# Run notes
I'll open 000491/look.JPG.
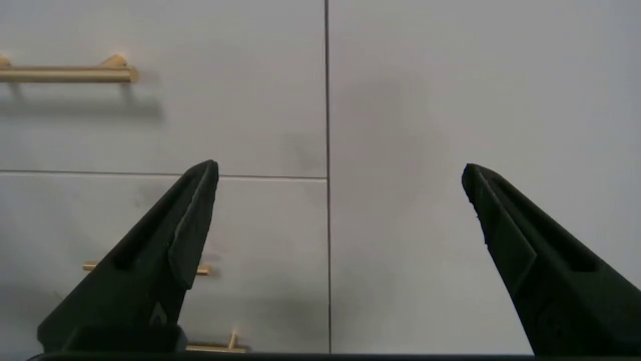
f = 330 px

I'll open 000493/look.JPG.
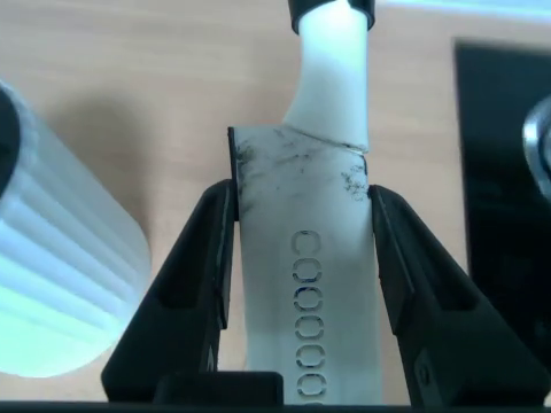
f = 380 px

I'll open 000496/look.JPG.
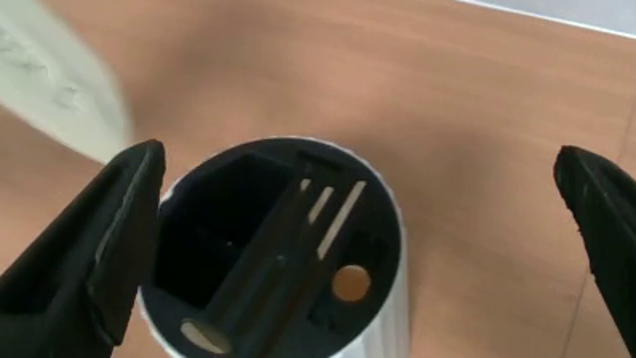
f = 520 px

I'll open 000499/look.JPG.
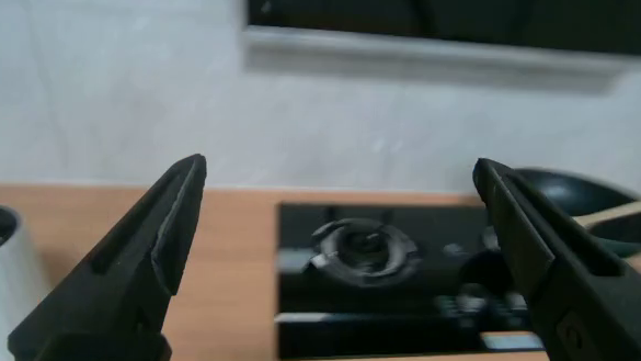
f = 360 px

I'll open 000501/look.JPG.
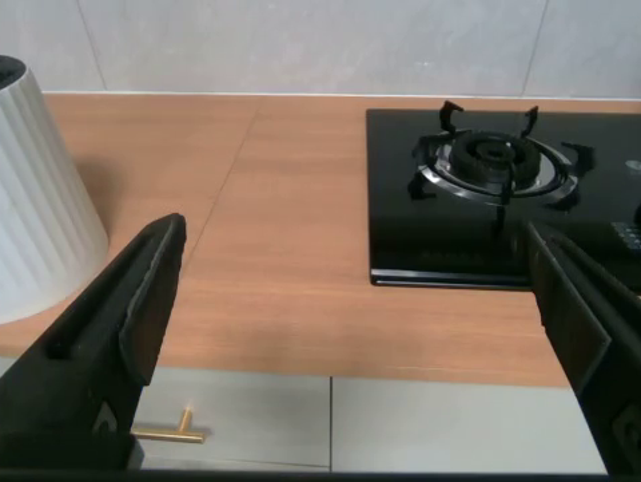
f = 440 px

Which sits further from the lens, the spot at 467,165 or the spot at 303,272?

The spot at 467,165

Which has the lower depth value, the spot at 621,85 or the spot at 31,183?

The spot at 31,183

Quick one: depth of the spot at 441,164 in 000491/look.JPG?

10.6 inches

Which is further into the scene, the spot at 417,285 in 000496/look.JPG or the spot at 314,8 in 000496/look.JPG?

The spot at 314,8 in 000496/look.JPG

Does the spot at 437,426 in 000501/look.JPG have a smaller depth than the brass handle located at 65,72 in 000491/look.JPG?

Nope

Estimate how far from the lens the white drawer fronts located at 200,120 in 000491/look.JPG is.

9.8 inches

